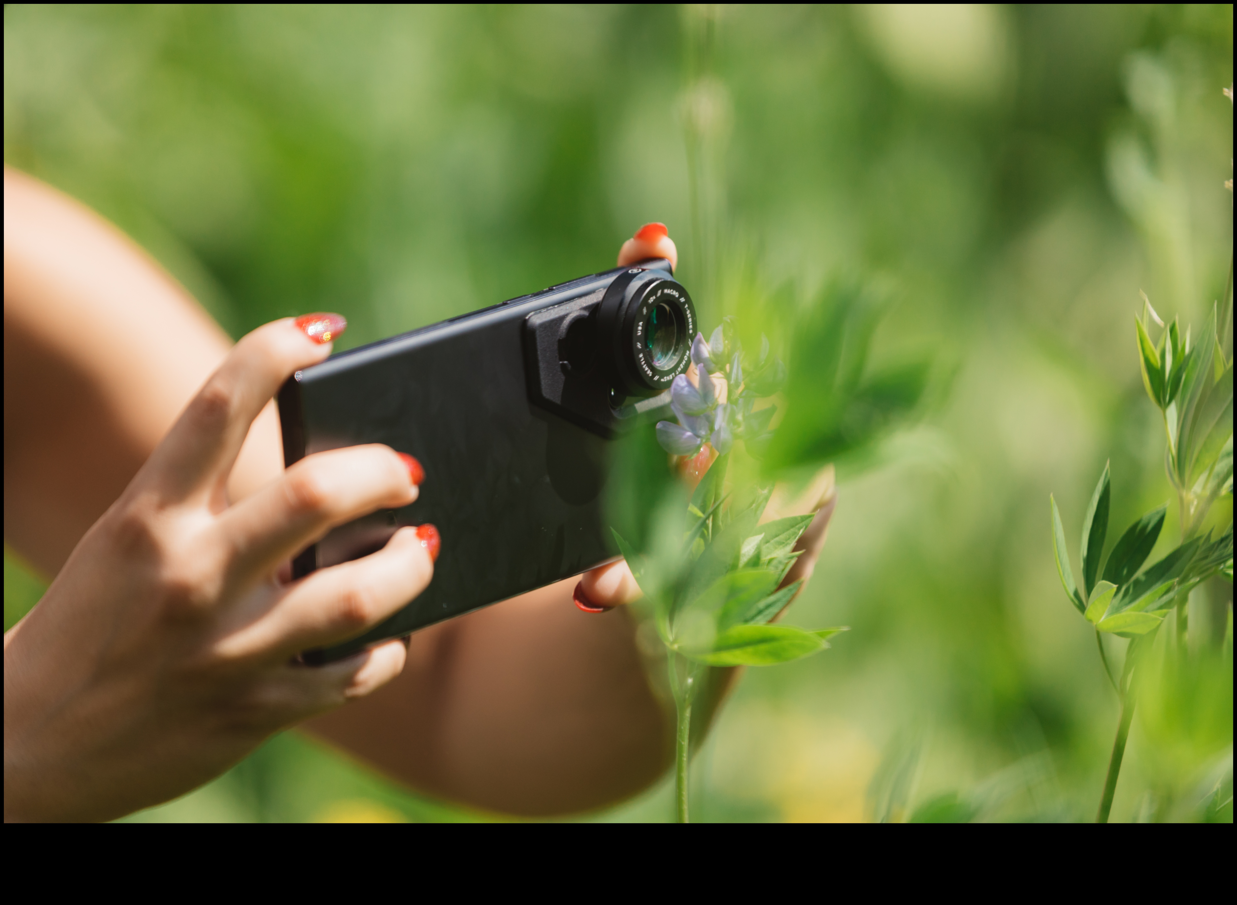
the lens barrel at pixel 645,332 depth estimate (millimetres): 361
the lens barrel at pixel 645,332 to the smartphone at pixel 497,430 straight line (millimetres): 48
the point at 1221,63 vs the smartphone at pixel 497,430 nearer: smartphone at pixel 497,430
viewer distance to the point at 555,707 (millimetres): 537
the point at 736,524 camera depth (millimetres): 318
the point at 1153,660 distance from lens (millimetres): 362
